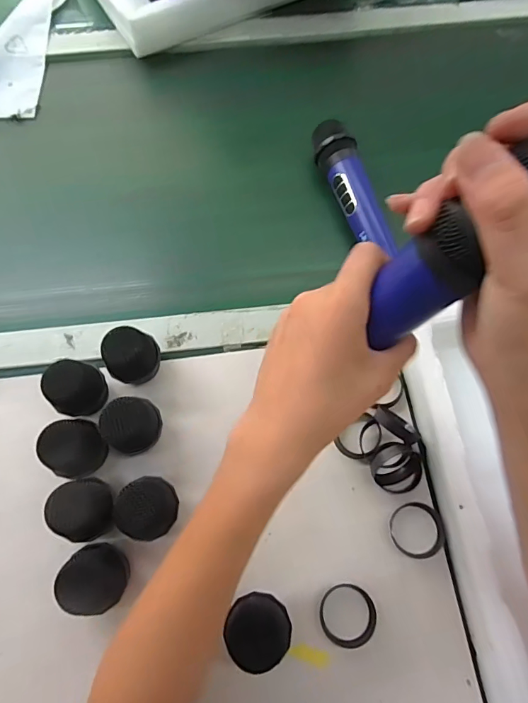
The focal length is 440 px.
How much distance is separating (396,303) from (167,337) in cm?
26.6

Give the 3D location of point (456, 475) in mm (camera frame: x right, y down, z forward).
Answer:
(153, 99, 347)

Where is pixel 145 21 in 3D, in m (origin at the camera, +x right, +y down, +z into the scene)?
(-0.149, -0.414, 0.545)

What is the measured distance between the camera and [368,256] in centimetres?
24.3

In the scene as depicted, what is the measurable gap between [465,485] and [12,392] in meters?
0.410

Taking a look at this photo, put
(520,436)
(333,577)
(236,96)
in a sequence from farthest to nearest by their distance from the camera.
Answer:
1. (236,96)
2. (333,577)
3. (520,436)

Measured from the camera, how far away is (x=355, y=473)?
390 millimetres

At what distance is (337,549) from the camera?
0.372m

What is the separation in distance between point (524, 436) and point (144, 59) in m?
0.655

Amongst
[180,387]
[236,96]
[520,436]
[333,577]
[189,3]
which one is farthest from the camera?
[236,96]

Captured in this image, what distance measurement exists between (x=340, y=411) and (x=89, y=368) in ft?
0.794

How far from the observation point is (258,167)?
0.797 metres

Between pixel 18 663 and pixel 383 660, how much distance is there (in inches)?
11.40

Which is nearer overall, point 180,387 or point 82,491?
point 82,491

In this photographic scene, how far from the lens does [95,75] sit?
58.6 cm

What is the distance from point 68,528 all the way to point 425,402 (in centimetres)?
30.1

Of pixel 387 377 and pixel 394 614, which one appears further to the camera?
pixel 394 614

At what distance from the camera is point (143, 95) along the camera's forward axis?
0.639 metres

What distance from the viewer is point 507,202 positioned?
16.6cm

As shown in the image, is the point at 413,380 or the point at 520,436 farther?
the point at 413,380

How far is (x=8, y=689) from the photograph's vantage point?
340mm

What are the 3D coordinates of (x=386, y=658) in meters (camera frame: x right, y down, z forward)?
(0.097, 0.243, 0.345)

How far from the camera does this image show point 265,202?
2.745 ft
